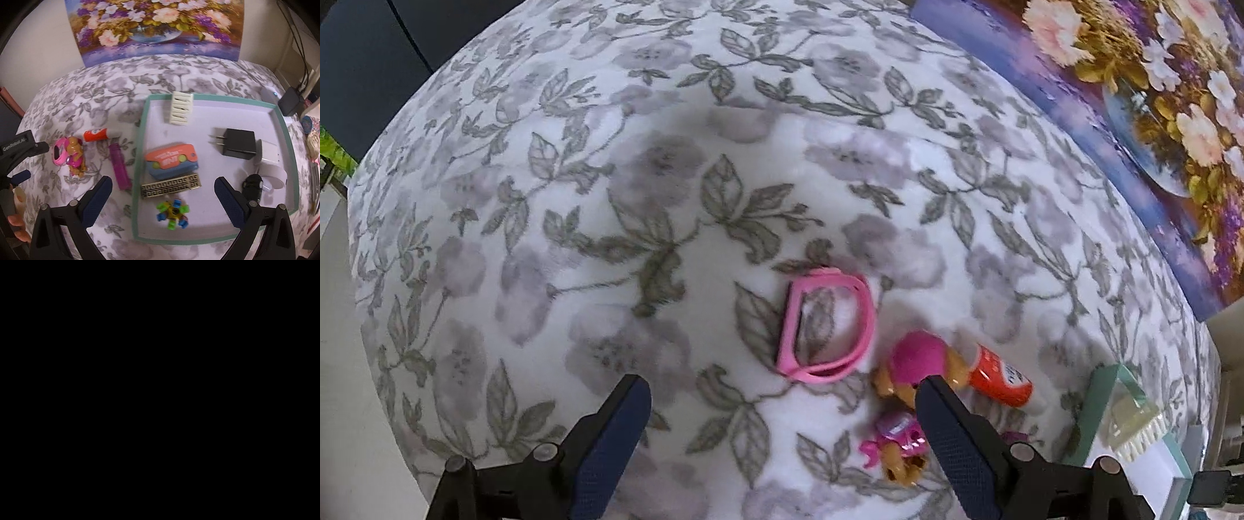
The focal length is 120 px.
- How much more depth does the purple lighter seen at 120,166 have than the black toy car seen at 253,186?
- approx. 5.3 cm
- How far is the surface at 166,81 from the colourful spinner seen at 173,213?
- approx. 26.6 cm
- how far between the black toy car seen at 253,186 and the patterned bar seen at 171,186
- approx. 12.1 cm
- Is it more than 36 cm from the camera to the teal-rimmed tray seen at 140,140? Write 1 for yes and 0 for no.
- 0
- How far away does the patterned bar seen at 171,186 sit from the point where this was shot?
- approx. 15.5 cm
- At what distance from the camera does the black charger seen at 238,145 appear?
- approx. 15.6 cm
